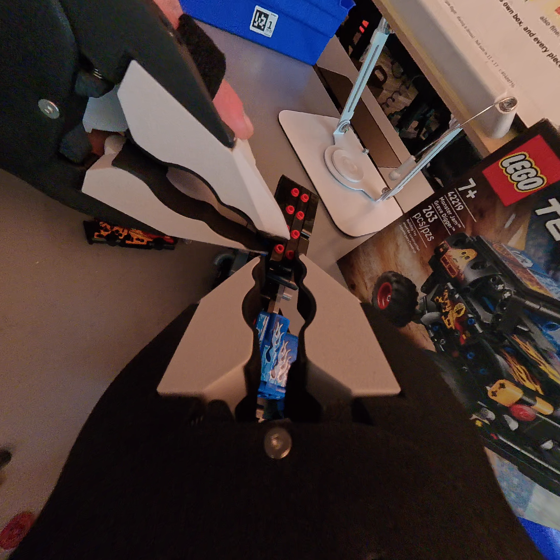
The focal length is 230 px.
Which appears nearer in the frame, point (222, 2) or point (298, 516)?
point (298, 516)

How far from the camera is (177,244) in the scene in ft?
0.69

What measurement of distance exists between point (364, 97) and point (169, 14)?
22.92 inches

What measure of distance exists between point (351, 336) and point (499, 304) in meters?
0.16

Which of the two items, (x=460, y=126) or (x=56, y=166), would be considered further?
(x=460, y=126)

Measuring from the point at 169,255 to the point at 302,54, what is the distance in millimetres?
486

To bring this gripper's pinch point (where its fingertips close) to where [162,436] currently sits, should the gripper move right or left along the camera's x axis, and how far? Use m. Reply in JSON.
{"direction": "left", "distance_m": 0.026}

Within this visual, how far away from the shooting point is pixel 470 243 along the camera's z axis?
0.17 meters

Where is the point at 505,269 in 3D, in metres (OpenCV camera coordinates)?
(0.156, -0.007, 0.162)

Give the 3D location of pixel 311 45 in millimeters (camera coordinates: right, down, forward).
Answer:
(58, -428, 428)

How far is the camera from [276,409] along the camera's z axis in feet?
0.56

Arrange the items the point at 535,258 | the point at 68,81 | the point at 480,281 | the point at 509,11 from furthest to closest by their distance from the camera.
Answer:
1. the point at 509,11
2. the point at 480,281
3. the point at 535,258
4. the point at 68,81

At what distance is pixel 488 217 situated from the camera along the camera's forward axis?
0.16 m

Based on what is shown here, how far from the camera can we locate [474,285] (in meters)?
0.18

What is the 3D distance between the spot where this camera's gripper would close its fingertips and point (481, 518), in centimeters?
13.0

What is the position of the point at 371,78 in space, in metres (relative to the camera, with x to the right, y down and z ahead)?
(0.767, -1.693, 1.970)

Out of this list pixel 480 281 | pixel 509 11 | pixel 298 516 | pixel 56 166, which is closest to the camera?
pixel 298 516

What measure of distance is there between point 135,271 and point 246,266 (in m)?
0.12

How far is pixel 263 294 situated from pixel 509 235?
6.68 inches

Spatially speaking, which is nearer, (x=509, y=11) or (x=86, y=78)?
(x=86, y=78)

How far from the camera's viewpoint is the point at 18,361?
5.48 inches

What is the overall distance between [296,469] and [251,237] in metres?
0.12

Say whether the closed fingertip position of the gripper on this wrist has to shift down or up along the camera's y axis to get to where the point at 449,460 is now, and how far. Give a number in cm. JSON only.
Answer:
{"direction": "down", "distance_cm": 5.3}

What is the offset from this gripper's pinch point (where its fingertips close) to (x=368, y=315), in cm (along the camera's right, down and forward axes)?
(3.3, 2.8, -6.4)

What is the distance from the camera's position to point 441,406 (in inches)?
2.36

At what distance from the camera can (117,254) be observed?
185 mm

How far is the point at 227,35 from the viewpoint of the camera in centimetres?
37.3
